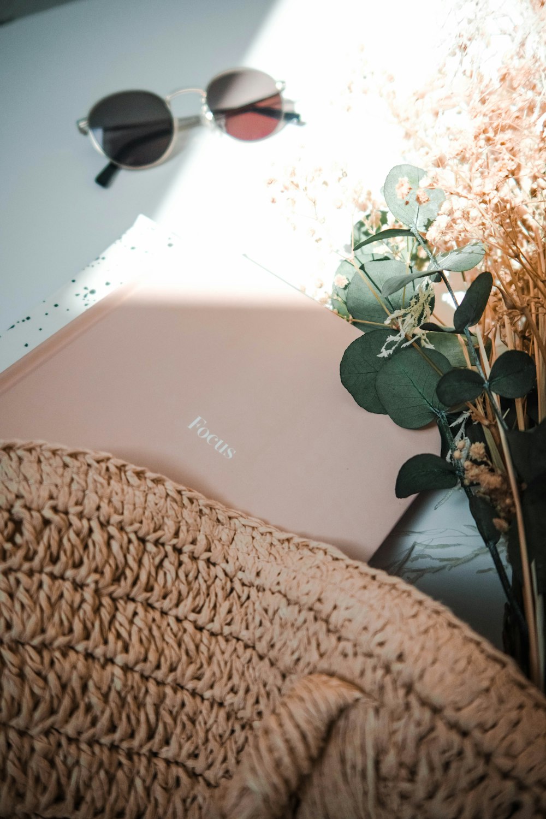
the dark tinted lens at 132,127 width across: 5 centimetres
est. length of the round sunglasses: 13 centimetres
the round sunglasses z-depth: 42 centimetres
